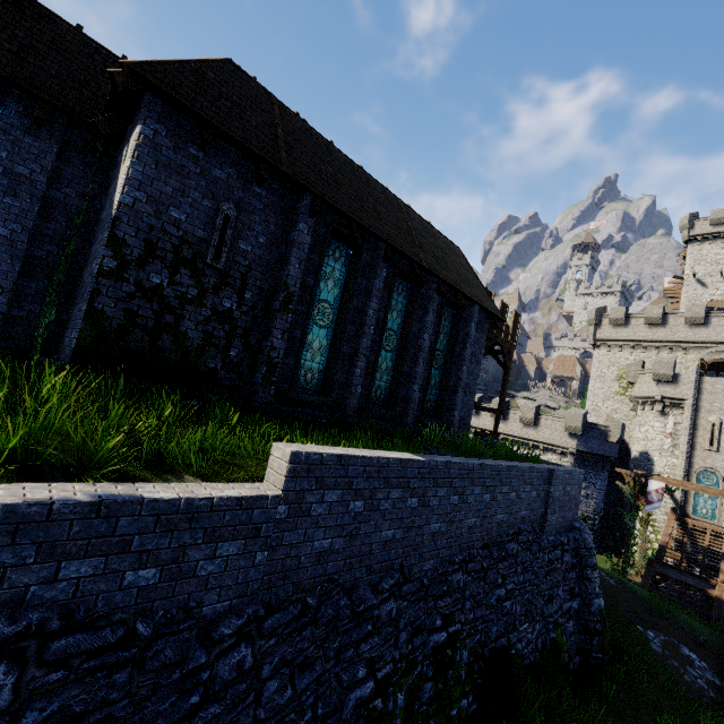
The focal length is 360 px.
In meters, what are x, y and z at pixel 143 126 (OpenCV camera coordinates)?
(-4.50, -4.85, 7.44)

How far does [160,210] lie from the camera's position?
7.73 metres

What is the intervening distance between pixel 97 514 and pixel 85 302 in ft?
17.3

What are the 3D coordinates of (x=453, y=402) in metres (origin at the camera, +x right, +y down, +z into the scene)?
(3.87, 1.71, 15.40)

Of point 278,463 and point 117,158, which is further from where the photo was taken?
point 117,158

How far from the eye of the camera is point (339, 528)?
5715mm

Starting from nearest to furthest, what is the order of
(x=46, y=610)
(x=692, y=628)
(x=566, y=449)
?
(x=46, y=610)
(x=692, y=628)
(x=566, y=449)

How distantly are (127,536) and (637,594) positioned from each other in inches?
896

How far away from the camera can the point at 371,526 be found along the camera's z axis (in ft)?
20.4

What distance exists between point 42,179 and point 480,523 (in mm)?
13254

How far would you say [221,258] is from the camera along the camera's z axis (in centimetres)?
858

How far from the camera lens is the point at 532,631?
33.5ft

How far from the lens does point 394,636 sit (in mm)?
6551

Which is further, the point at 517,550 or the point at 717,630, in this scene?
the point at 717,630

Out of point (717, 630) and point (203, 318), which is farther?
point (717, 630)

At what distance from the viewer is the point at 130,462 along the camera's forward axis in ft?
15.9

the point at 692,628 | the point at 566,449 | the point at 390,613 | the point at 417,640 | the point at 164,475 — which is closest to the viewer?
the point at 164,475

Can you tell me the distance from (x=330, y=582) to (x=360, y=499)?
1292mm

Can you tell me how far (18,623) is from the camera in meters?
3.16

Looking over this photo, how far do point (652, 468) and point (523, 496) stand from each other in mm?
29563

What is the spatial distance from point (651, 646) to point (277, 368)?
17750 millimetres

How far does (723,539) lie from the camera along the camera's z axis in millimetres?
26984

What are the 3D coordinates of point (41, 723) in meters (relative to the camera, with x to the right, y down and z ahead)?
(-2.84, 3.20, 3.21)
